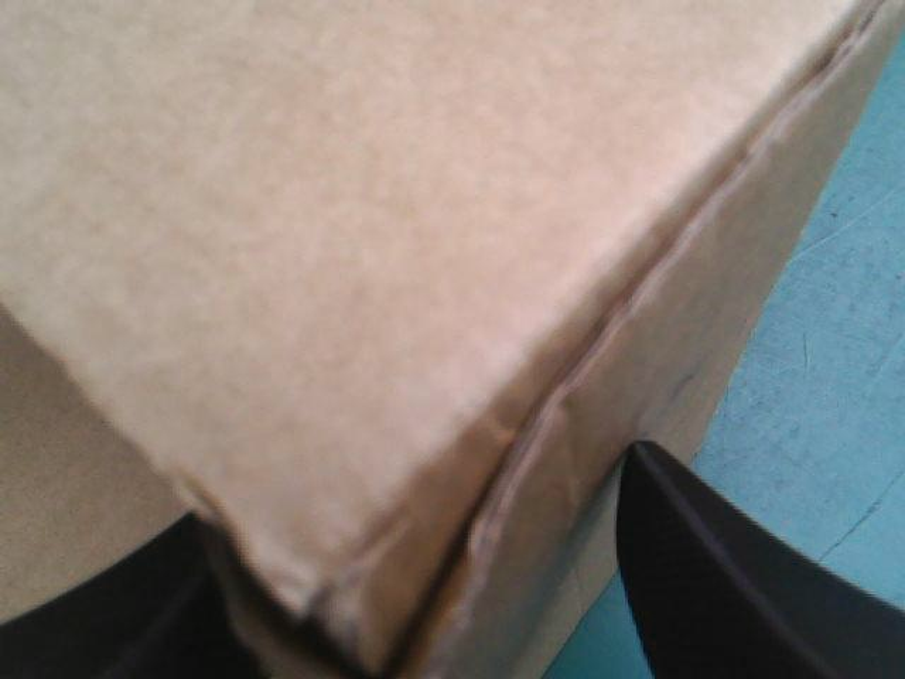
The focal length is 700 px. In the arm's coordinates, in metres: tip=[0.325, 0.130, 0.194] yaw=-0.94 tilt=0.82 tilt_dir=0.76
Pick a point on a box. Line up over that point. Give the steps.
Box: pixel (398, 283)
Spot straight below the gripper: (458, 490)
Error right in the picture ≈ -0.001 m
Error up in the picture ≈ 0.012 m
Picture right, in the arm's axes = (cos(yaw), sin(yaw)) = (cos(-0.94), sin(-0.94)) = (0.590, -0.808)
Picture up, in the arm's axes = (-sin(yaw), cos(yaw)) = (0.808, 0.590)
Move = error right · picture right + error up · picture up = -0.001 · (0.590, -0.808) + 0.012 · (0.808, 0.590) = (0.009, 0.008) m
Target = tip + move = (0.325, 0.130) + (0.009, 0.008) = (0.334, 0.138) m
Distance to move = √(0.009² + 0.008²) = 0.012 m
Lined up before the move (within 0.02 m)? 0.012 < 0.02, so yes
